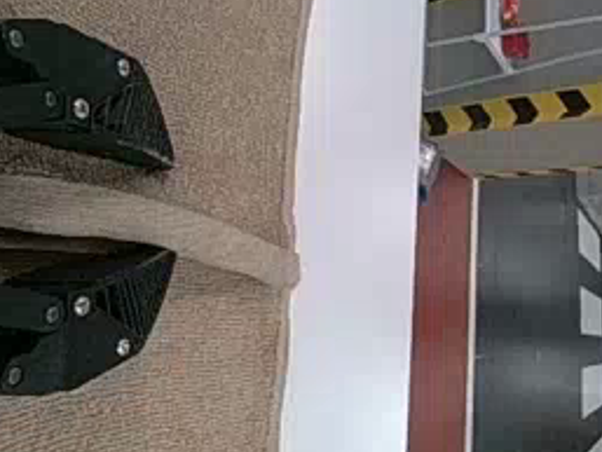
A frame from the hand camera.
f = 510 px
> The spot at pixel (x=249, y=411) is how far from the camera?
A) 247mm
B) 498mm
A
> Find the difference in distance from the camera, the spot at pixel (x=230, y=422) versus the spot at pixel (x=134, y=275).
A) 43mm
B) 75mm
B
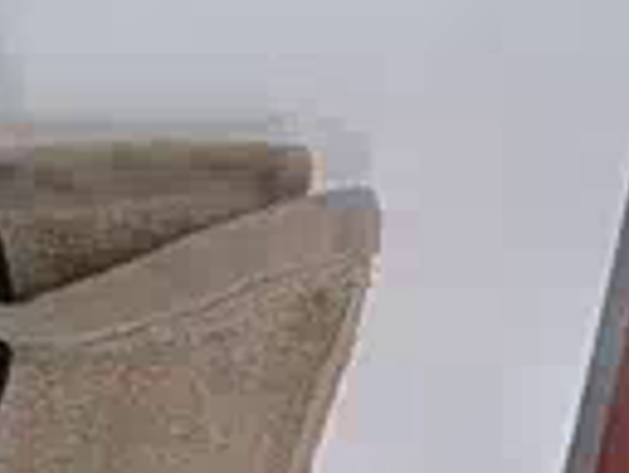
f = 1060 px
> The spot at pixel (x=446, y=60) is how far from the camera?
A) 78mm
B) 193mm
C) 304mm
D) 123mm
C
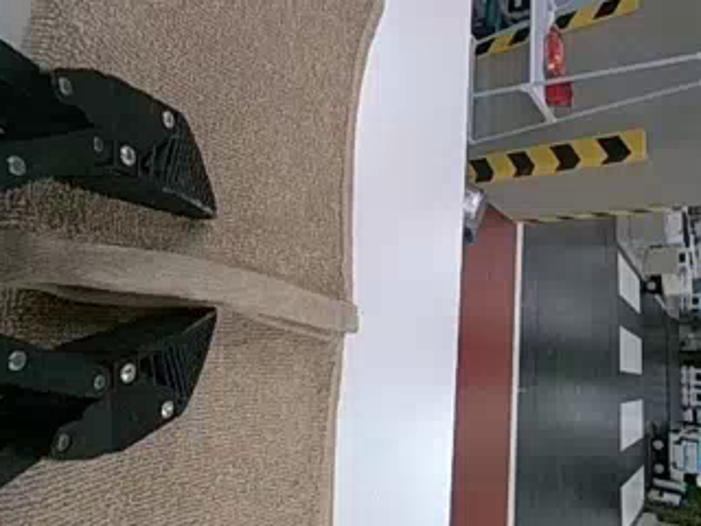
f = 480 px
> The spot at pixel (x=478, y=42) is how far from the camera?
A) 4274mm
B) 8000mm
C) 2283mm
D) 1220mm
C
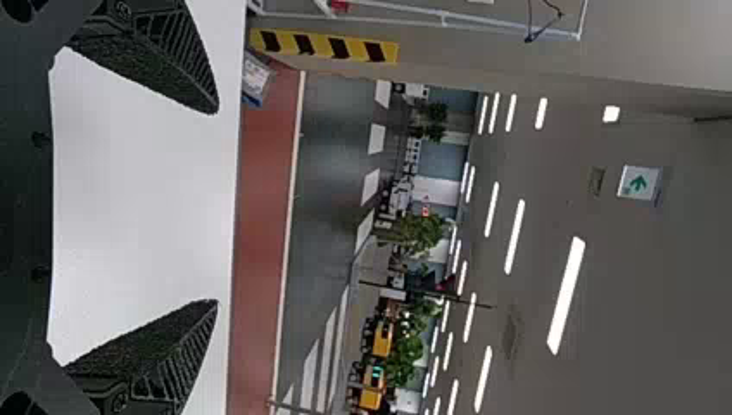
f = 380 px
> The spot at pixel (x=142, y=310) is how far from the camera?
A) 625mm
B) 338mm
B
